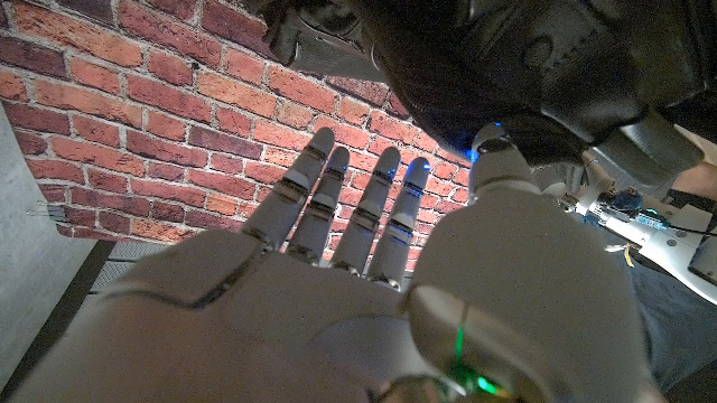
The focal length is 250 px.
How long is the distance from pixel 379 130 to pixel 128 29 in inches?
24.59

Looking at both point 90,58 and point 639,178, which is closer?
point 639,178

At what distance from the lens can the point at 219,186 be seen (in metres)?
0.78

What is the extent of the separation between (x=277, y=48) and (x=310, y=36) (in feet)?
0.18

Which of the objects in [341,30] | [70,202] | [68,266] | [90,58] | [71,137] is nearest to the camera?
[341,30]

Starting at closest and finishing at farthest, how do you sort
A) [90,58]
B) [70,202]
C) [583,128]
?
[583,128]
[90,58]
[70,202]

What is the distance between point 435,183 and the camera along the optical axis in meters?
0.98

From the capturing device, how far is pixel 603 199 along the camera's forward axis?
35.0 cm

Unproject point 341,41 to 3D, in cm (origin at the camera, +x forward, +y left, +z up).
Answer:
(28.6, 2.5, 17.9)

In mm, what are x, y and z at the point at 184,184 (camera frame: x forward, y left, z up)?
(755, 542, 74)

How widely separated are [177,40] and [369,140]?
522 millimetres

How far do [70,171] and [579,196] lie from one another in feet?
3.82

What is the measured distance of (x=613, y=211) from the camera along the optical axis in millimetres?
338

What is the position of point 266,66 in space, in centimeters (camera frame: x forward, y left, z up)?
(62.9, 24.5, 33.7)

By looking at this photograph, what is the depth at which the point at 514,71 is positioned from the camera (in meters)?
0.12

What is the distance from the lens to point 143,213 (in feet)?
2.55

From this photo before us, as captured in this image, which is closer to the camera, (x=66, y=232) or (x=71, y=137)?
(x=71, y=137)

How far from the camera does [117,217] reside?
76.8 centimetres

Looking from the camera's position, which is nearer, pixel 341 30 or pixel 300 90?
pixel 341 30

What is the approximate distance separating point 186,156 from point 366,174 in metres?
0.55

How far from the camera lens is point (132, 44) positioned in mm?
551

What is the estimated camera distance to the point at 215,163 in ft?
2.43

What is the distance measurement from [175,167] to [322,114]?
44.8 centimetres
